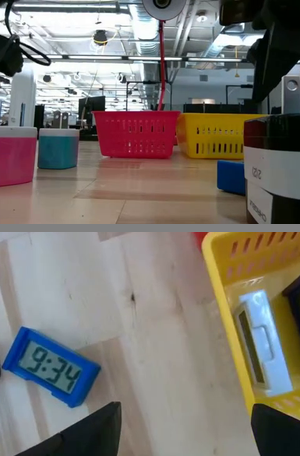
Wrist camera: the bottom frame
Q: What's the distance between the gripper's fingertips and the blue clock near x=50, y=377, in centimeters?
A: ~12.0 cm
